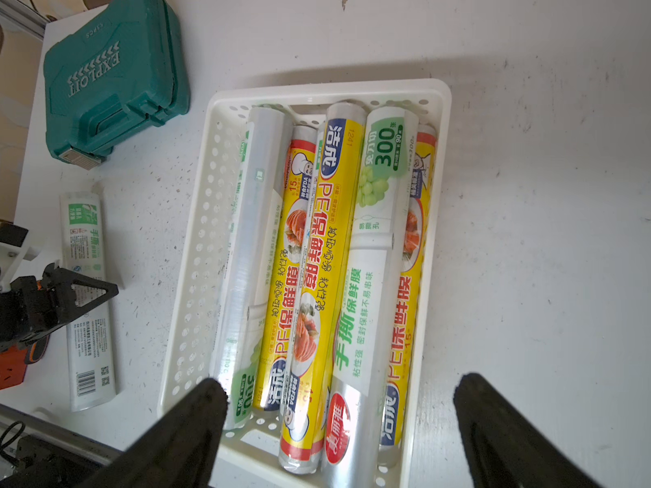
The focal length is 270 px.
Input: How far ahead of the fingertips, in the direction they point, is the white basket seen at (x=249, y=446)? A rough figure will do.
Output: 10 cm
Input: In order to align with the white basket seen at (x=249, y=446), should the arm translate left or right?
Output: left
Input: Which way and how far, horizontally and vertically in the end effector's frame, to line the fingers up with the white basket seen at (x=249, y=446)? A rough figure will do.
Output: left 8 cm; down 21 cm
